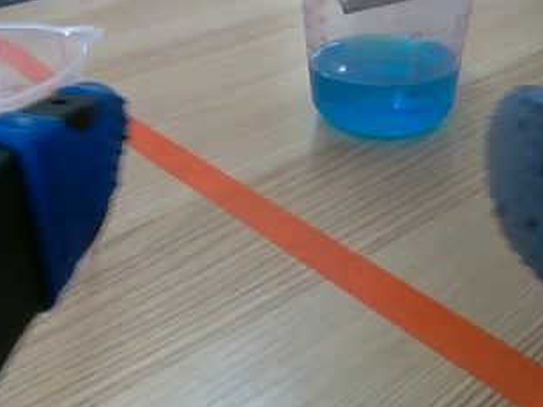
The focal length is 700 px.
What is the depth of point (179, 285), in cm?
26.2
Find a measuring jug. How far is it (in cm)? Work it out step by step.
Location: (382, 38)
Edge pixels: (307, 46), (465, 35)
Apparent size = sqrt((465 - 307)^2 + (46 - 35)^2) = 158 px
Real size: about 7.9 cm
Distance = focal length * real size / apparent size = 700 * 7.9 / 158 = 35.0 cm
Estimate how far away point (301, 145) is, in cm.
36.1
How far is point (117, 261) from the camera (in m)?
0.28
